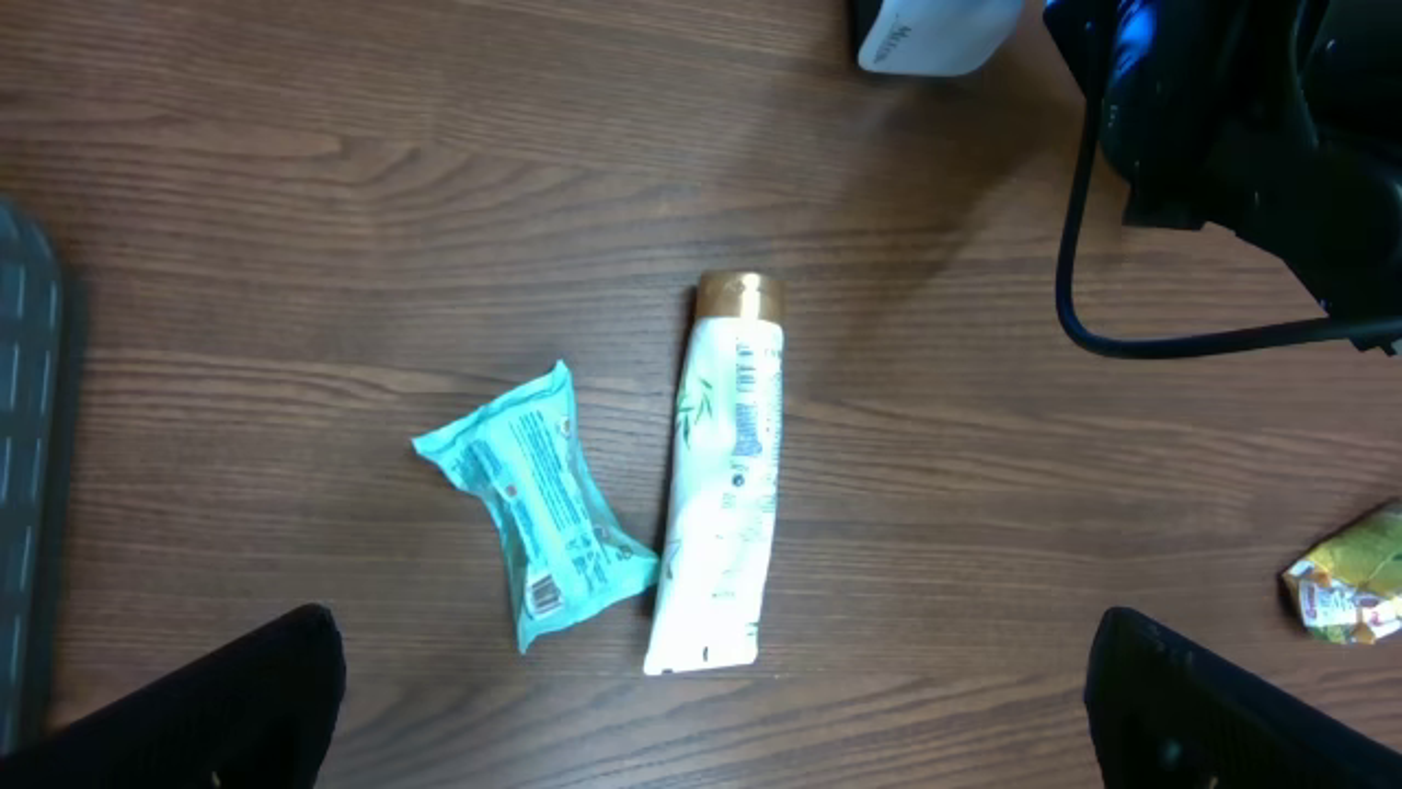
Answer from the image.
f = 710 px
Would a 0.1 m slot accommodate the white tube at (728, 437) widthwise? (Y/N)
Y

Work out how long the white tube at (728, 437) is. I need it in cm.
about 20.7 cm

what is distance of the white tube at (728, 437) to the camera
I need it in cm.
about 36.5 cm

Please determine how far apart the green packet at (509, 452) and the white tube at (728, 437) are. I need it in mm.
about 110 mm

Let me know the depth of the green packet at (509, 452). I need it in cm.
about 35.1 cm

